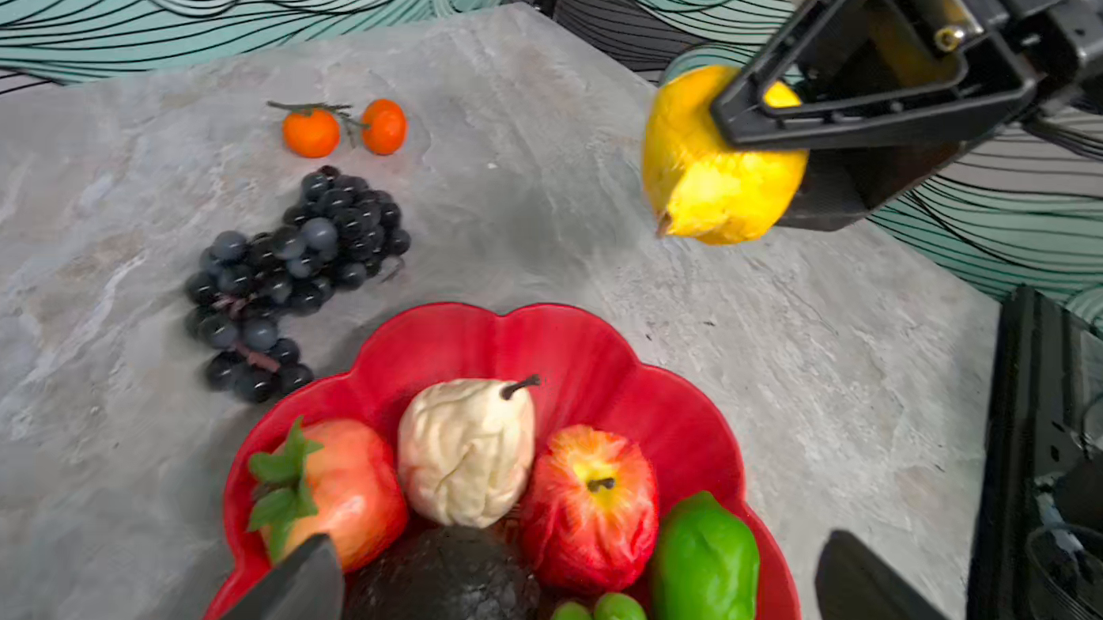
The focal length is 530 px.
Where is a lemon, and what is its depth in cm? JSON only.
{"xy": [718, 190], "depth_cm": 15.3}
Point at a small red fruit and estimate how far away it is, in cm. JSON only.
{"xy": [591, 497], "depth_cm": 24.0}
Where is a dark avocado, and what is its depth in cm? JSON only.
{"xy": [449, 595], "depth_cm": 20.9}
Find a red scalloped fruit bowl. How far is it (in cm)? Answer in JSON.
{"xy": [443, 342], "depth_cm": 31.0}
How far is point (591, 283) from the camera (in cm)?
42.9
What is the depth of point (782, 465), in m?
0.358
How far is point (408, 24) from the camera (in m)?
0.648
